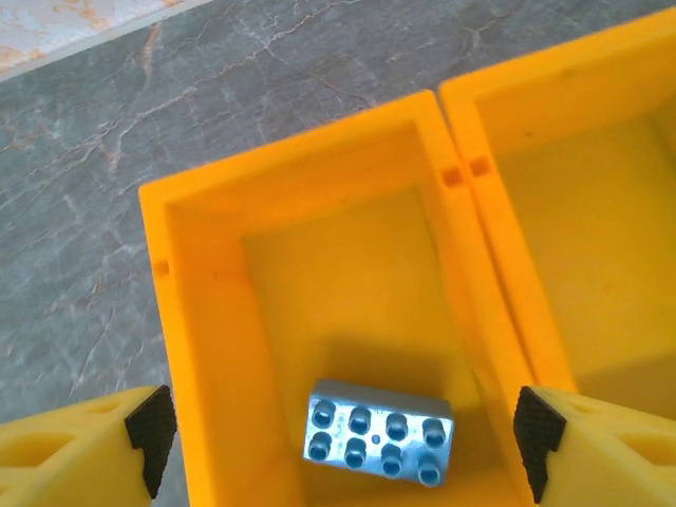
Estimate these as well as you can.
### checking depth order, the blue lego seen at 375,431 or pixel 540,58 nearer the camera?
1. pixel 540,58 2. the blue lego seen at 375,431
1

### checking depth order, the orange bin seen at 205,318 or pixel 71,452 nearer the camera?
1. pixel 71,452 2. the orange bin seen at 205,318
1

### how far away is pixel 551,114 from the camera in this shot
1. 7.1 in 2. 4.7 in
1

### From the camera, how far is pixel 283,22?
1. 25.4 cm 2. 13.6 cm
1

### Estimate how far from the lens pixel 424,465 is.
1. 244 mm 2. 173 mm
2

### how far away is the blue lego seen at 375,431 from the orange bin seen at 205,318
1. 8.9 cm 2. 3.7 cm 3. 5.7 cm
1

